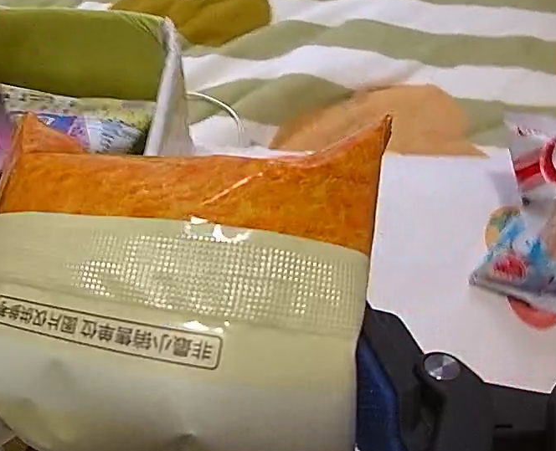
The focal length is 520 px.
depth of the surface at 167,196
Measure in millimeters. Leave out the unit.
93
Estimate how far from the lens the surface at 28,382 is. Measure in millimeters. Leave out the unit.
83
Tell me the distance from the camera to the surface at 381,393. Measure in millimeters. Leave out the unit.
87
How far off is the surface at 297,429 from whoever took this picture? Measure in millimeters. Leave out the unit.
85
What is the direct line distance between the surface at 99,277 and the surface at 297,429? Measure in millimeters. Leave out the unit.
44
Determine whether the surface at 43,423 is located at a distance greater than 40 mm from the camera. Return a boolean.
True
